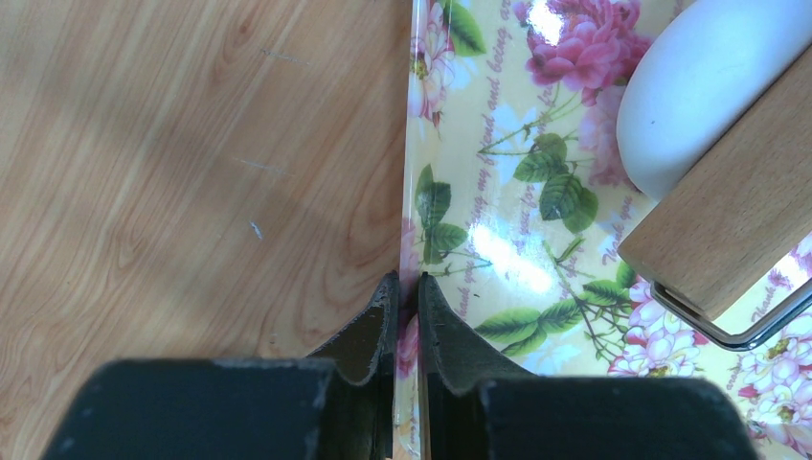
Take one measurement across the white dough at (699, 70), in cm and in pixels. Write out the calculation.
Actual span ~ 2.9 cm
Edge pixels: (661, 33), (742, 111)
Span in pixels = sqrt((742 - 661)**2 + (111 - 33)**2) = 112 px
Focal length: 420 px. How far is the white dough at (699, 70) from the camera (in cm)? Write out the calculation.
Depth = focal length * actual span / span in pixels = 420 * 2.9 / 112 = 10.9 cm
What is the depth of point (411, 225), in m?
0.13
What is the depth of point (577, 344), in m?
0.16
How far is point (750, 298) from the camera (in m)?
0.16
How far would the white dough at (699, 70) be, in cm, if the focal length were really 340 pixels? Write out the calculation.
Depth = focal length * actual span / span in pixels = 340 * 2.9 / 112 = 8.8 cm
